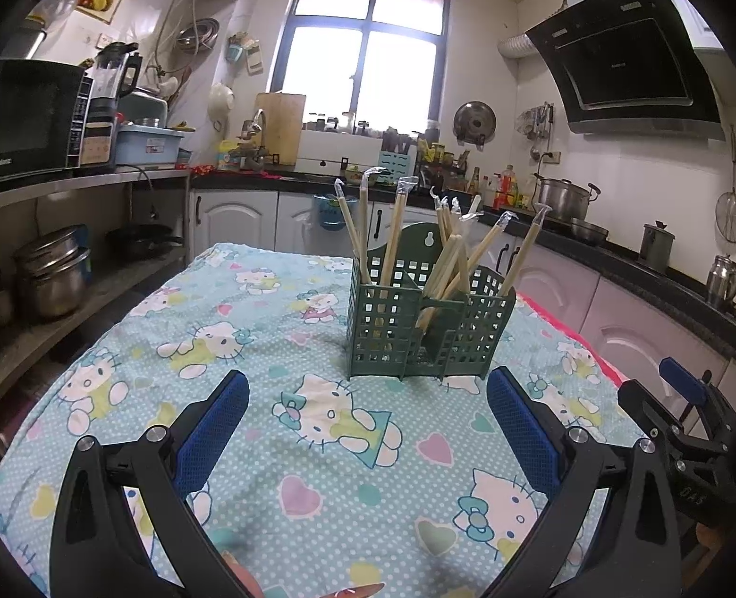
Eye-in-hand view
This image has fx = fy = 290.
Which is the closer of the two, the spot at pixel (x=348, y=242) or the Hello Kitty tablecloth at (x=250, y=334)? Reply in plain English.
The nearer to the camera, of the spot at pixel (x=348, y=242) and the Hello Kitty tablecloth at (x=250, y=334), is the Hello Kitty tablecloth at (x=250, y=334).
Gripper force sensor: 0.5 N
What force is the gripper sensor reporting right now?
The gripper force sensor reads 0.5 N.
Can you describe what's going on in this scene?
A gripper with blue pads is facing a cloth-covered surface in a kitchen, where a green basket holds several light-coloured sticks with clear plastic at their ends. Around it are dark counters with white cabinets, a range hood, metal pots and a microwave on a shelf. A bright window lights the room from the back.
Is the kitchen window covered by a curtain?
No, the window is uncovered and bright light is coming through it.
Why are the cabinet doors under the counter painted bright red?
They're white, not red.
How far off is the green lattice utensil holder at (x=426, y=319) from whoever took this picture? Reply in plain English.
The z-distance from the camera to the green lattice utensil holder at (x=426, y=319) is 11.5 inches.
